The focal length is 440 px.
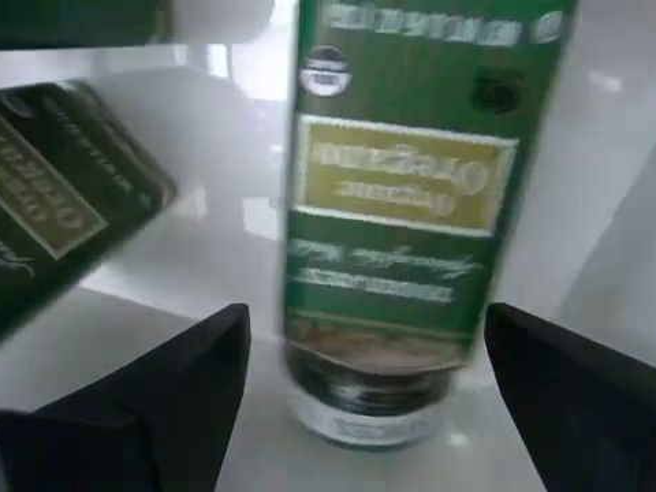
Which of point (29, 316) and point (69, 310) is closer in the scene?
point (29, 316)

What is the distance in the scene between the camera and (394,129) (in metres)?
0.078

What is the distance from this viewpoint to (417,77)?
7.4cm

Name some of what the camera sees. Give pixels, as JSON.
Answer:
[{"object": "green-labelled jar", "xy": [409, 205]}]

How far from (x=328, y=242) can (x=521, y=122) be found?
0.041 meters

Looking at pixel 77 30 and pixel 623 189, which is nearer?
pixel 77 30

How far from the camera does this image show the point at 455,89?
0.074 meters

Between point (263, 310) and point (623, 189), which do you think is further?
point (263, 310)

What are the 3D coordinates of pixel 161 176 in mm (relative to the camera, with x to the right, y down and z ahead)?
(-50, -21, 132)

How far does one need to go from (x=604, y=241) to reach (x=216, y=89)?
11.3 centimetres

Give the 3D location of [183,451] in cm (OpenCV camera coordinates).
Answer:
(-2.3, 3.3, 7.0)

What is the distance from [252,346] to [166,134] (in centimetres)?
7.4

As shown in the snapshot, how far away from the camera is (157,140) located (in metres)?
0.127

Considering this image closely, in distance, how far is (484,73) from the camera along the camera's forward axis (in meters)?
0.073

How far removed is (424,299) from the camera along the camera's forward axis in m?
0.091

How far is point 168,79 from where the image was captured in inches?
4.69

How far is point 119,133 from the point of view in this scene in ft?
0.413

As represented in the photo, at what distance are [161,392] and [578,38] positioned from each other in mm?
114
